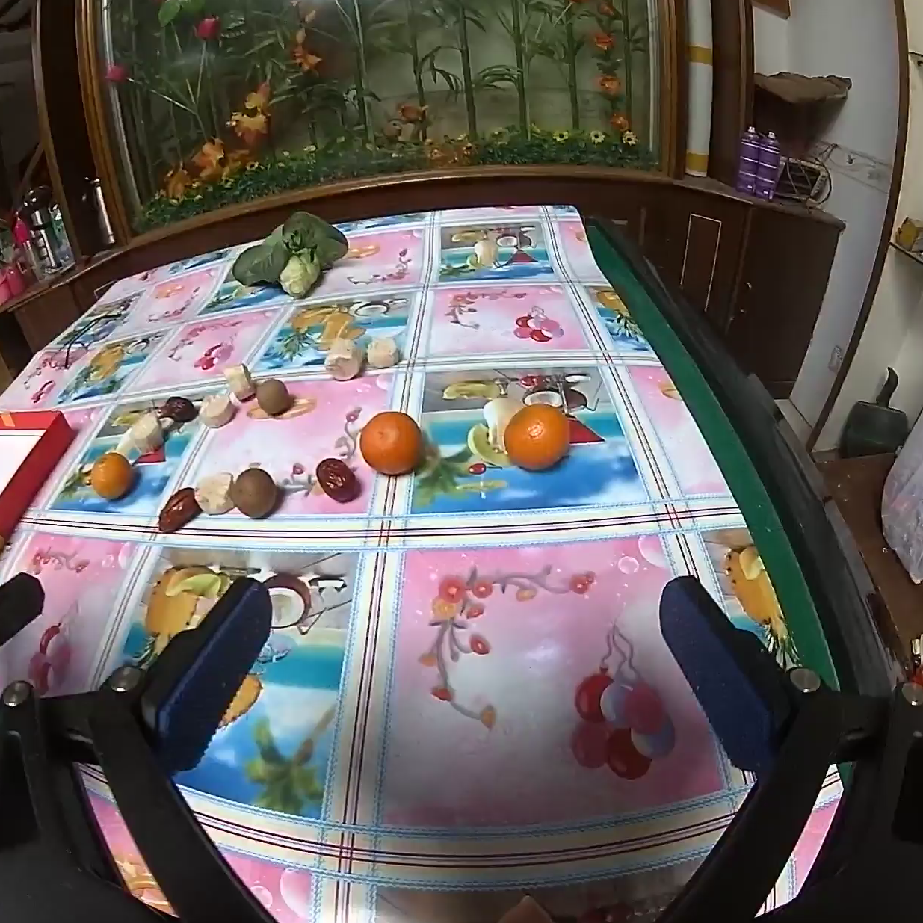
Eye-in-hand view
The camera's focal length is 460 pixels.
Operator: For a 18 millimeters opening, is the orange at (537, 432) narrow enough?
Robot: No
